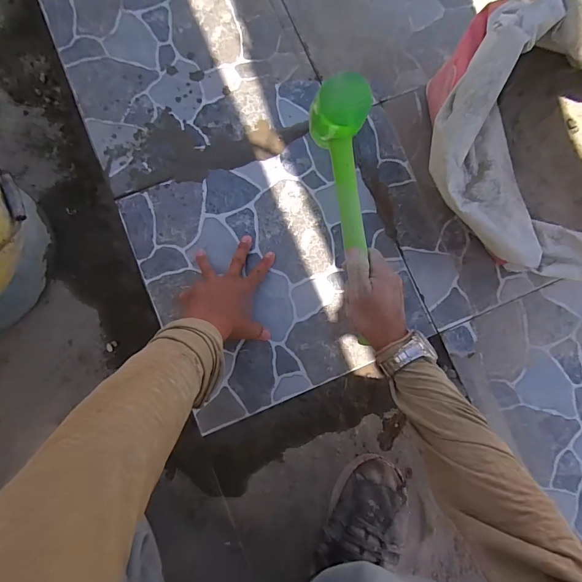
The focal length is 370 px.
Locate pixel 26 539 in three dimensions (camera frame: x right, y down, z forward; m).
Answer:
(-0.124, 0.117, 0.172)

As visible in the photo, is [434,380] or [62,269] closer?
[434,380]

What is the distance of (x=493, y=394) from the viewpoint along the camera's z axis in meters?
0.59

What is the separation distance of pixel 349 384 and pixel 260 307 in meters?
0.19

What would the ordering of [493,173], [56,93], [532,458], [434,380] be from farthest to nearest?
[56,93]
[532,458]
[493,173]
[434,380]

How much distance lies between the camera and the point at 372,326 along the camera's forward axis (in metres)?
0.43

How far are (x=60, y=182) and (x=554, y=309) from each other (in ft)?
2.87

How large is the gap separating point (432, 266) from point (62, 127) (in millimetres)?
693

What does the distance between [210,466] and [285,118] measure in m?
0.58

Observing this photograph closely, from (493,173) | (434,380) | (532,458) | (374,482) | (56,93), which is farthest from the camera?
(56,93)

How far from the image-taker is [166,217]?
0.61m

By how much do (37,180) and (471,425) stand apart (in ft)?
2.52

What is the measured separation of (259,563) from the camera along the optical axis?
556 millimetres

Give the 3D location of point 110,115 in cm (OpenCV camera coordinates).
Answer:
(-31.0, -30.3, 62.9)

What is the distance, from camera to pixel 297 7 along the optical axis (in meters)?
0.67

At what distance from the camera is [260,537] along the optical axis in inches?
22.04

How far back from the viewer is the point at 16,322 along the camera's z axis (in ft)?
1.96

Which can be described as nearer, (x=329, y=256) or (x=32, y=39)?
(x=329, y=256)

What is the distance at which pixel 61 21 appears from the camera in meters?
0.65

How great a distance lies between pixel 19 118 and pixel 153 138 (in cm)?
26.3

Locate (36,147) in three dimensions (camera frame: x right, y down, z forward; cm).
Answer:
(-45.4, -25.7, 65.3)

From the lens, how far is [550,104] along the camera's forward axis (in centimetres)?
51.5

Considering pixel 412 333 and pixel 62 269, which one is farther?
pixel 62 269
